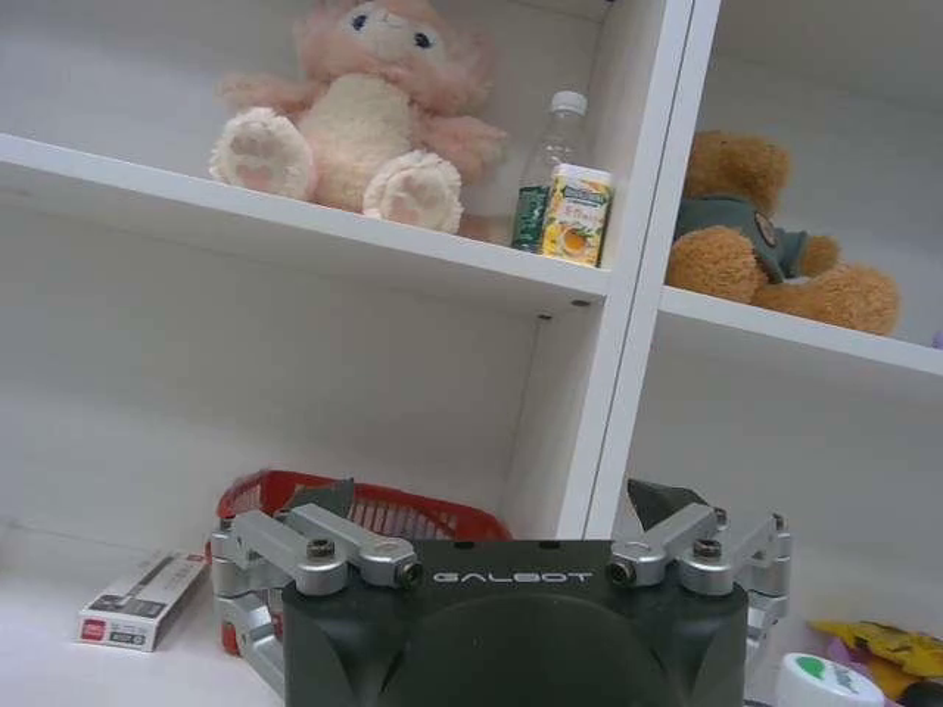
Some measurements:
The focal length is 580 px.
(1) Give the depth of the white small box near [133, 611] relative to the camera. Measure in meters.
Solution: 0.436 metres
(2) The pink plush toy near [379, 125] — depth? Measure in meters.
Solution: 0.489 metres
